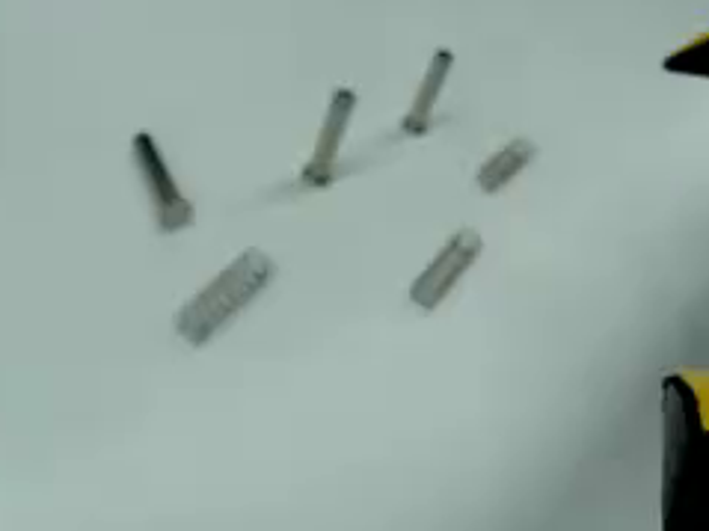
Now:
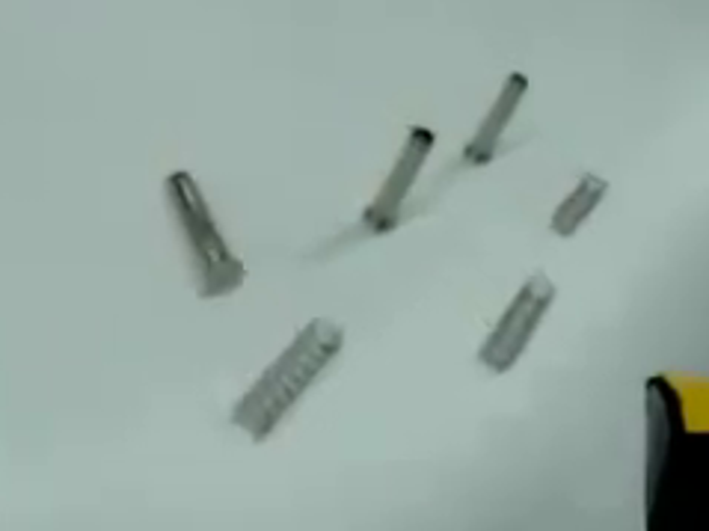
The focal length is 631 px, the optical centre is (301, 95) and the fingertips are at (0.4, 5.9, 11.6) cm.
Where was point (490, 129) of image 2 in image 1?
[424, 102]
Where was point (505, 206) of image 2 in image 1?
[438, 168]
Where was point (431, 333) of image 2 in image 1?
[362, 274]
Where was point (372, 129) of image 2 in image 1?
[315, 102]
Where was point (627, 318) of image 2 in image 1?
[552, 267]
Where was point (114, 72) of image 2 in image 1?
[91, 58]
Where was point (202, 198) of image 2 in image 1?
[161, 155]
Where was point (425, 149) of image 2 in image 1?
[349, 109]
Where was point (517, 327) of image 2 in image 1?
[444, 273]
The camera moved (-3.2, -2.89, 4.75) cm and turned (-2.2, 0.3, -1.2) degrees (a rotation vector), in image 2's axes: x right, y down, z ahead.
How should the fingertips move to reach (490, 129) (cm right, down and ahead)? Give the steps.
In image 1: (424, 102)
Lens distortion: too large to triangulate
Estimated depth ≈ 34.0 cm
Right of the camera ≈ 10.6 cm
Down from the camera ≈ 1.9 cm
From the fingertips = (right, down, depth) − fingertips = (10.6, 1.9, 34.0) − (0.4, 5.9, 11.6) = (10.2, -4.0, 22.4) cm
Between the fingers? no
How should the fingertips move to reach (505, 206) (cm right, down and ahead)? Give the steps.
In image 1: (438, 168)
Lens distortion: too large to triangulate
Estimated depth ≈ 33.0 cm
Right of the camera ≈ 11.2 cm
Down from the camera ≈ 6.1 cm
From the fingertips = (right, down, depth) − fingertips = (11.2, 6.1, 33.0) − (0.4, 5.9, 11.6) = (10.8, 0.2, 21.4) cm
Between the fingers? no
